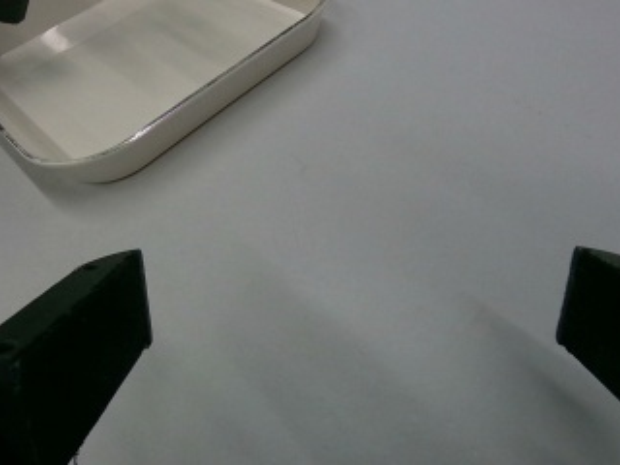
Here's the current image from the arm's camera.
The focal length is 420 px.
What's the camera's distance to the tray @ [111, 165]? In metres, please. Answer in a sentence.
The distance from the camera to the tray @ [111, 165] is 0.150m.
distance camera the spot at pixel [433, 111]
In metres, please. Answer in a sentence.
Looking through the camera, the spot at pixel [433, 111] is about 0.163m away.
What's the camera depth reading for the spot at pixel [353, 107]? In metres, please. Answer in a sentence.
The distance between the lens and the spot at pixel [353, 107] is 0.170m.
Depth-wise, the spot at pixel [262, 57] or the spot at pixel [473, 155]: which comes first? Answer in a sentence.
Between the spot at pixel [262, 57] and the spot at pixel [473, 155], the one closer to the camera is the spot at pixel [473, 155].
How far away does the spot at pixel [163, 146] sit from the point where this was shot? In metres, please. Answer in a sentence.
The spot at pixel [163, 146] sits 0.162m from the camera.
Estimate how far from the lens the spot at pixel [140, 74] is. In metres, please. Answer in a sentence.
The spot at pixel [140, 74] sits 0.197m from the camera.
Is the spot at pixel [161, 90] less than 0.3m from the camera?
yes
